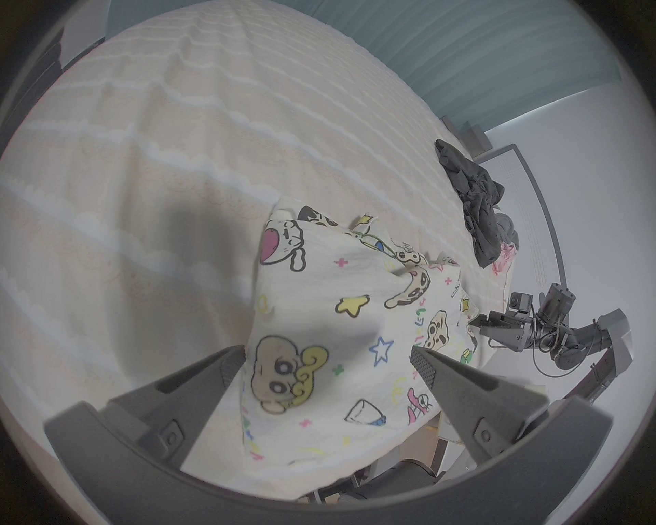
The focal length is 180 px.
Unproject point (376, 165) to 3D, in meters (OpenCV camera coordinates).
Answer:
(0.074, -0.146, 0.241)

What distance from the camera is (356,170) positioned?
212 mm

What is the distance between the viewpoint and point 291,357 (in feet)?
0.276

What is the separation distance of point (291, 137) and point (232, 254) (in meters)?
0.141

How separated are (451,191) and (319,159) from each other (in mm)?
497

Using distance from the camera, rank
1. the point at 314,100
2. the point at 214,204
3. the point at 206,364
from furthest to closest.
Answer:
the point at 314,100, the point at 214,204, the point at 206,364

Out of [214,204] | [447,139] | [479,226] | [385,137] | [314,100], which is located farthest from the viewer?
[447,139]

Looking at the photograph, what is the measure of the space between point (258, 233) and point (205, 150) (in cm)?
8.7

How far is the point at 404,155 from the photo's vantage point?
0.314 m

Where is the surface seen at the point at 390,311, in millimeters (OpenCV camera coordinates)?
(46, 36, 123)

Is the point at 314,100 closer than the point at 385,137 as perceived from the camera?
Yes

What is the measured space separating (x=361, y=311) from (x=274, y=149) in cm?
16.4

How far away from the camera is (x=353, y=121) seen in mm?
240

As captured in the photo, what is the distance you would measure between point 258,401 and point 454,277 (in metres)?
0.195

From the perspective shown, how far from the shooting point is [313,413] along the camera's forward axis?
3.14 inches

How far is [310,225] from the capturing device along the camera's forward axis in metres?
0.117

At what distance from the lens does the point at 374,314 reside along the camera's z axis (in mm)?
115

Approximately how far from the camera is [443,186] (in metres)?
0.420

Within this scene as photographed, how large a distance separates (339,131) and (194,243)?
0.228 m

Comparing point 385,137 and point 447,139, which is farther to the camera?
point 447,139

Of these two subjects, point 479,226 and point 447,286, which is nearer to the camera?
point 447,286

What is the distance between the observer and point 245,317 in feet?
0.366

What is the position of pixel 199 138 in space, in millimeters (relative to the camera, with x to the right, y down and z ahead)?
(-109, -106, 110)
